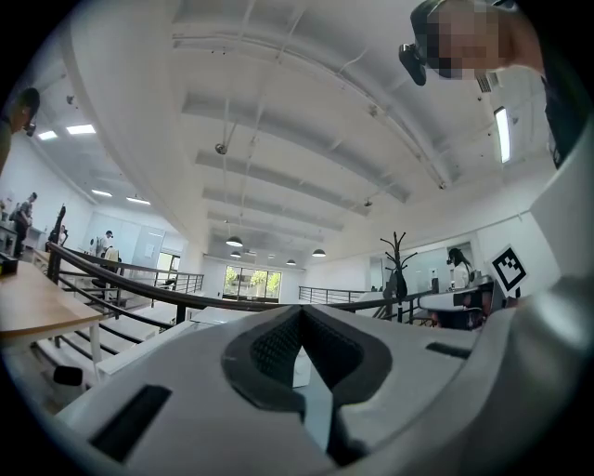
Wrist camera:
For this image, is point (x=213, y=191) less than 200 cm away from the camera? no
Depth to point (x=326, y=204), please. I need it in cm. around 448 cm
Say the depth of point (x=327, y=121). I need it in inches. around 80 in
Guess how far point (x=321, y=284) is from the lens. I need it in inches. around 231 in
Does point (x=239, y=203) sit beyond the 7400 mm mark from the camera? no
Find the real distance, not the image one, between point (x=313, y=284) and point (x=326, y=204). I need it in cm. around 363 cm
